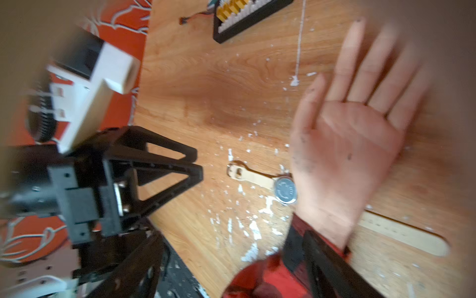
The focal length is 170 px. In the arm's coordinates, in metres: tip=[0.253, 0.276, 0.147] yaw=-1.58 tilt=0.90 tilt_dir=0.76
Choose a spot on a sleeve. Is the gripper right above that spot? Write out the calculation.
Sleeve: at (275, 277)
Where the gripper would land: (297, 211)
Error right in the picture: about -0.017 m
Error up in the picture: about -0.057 m
Picture right, in the arm's axes = (cos(yaw), sin(yaw)) = (cos(-1.58), sin(-1.58)) = (-0.009, -1.000)
Picture up, in the arm's axes = (-sin(yaw), cos(yaw)) = (1.000, -0.009)
Move = error right * picture right + error up * picture up = -0.017 * (-0.009, -1.000) + (-0.057) * (1.000, -0.009) = (-0.057, 0.018) m
Target = tip + move = (0.253, 0.276) + (-0.057, 0.018) = (0.196, 0.294) m
Length of the move = sqrt((-0.057)^2 + 0.018^2) = 0.060 m
Lined up (within 0.02 m)? 0.060 >= 0.02, so no
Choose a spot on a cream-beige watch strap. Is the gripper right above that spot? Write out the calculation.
Cream-beige watch strap: at (415, 237)
Where the gripper would land: (297, 211)
Error right in the picture: about 0.082 m
Error up in the picture: about -0.013 m
Picture right, in the arm's axes = (cos(yaw), sin(yaw)) = (cos(-1.58), sin(-1.58)) = (-0.009, -1.000)
Picture up, in the arm's axes = (-sin(yaw), cos(yaw)) = (1.000, -0.009)
Move = error right * picture right + error up * picture up = 0.082 * (-0.009, -1.000) + (-0.013) * (1.000, -0.009) = (-0.014, -0.082) m
Target = tip + move = (0.253, 0.276) + (-0.014, -0.082) = (0.239, 0.194) m
Length of the move = sqrt((-0.014)^2 + (-0.082)^2) = 0.083 m
Lined up (within 0.02 m)? 0.083 >= 0.02, so no
